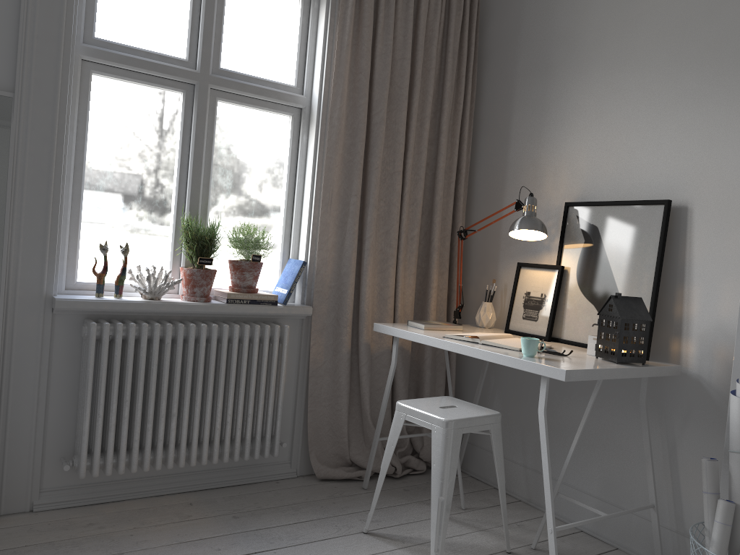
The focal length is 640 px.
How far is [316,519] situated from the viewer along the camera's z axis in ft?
8.51

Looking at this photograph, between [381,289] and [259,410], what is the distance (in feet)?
2.67

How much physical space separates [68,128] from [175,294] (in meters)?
0.79

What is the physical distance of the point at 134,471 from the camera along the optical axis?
2530 mm

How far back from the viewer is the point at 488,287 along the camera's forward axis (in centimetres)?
317

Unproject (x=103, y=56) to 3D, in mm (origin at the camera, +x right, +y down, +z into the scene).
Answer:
(-1057, -867, 2543)

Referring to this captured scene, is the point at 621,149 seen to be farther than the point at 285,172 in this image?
No

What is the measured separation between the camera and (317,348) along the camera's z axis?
301 cm

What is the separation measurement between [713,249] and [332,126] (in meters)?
1.66

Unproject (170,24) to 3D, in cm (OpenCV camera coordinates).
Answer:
(-85, -107, 272)

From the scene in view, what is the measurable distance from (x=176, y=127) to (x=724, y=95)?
217cm

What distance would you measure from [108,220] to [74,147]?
1.03ft

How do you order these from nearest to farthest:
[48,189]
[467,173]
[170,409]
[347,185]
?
1. [48,189]
2. [170,409]
3. [347,185]
4. [467,173]

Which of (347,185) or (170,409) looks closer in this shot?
(170,409)

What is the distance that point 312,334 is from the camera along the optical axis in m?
2.99

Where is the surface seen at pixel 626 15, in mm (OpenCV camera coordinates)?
(1075, -1087, 2683)

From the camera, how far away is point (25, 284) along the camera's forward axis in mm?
2370

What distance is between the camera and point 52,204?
2403 millimetres

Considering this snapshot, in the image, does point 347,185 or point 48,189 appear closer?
point 48,189

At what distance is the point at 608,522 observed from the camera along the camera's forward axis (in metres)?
2.62

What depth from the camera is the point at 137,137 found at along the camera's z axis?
2685mm

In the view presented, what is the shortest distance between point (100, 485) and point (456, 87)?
8.20 feet

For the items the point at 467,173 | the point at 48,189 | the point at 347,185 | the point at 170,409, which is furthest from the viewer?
the point at 467,173
